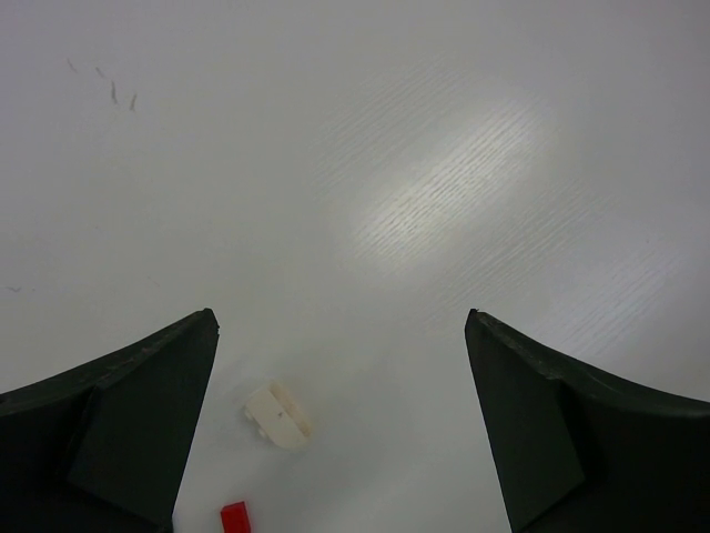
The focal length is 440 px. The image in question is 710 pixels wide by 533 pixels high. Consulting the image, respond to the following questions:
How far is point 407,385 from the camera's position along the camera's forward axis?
0.328 meters

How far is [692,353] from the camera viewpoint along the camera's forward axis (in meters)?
0.334

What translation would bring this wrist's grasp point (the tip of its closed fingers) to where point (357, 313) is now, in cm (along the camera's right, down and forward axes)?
(0.6, 1.7, 18.2)

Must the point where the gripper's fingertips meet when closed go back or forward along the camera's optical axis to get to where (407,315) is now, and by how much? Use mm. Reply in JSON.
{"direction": "forward", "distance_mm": 183}

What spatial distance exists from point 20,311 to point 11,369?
1.70 inches

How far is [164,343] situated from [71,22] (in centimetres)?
36.0

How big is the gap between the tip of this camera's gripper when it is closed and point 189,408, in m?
0.054

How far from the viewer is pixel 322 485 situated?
322mm

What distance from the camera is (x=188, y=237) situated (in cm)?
33.2

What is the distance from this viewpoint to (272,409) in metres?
0.295

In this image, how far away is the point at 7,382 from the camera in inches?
12.66

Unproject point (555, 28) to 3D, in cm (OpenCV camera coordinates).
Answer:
(15.9, -19.4, 35.0)

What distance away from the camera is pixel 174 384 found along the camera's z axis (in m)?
0.116

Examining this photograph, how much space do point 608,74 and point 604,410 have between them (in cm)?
37.0

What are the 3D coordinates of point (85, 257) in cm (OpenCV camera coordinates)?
(-20.9, -0.8, 32.9)

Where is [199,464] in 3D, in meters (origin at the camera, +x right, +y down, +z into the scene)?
(-0.119, 0.147, 0.321)

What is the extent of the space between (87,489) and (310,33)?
1.146 ft

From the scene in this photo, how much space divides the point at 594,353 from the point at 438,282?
132mm

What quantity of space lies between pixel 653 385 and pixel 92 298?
43.5cm

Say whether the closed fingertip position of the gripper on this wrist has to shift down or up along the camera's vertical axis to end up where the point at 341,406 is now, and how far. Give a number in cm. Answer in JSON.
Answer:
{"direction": "down", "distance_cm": 8.6}

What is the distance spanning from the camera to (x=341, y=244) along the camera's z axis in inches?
13.16

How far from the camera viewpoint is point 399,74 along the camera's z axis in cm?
34.4
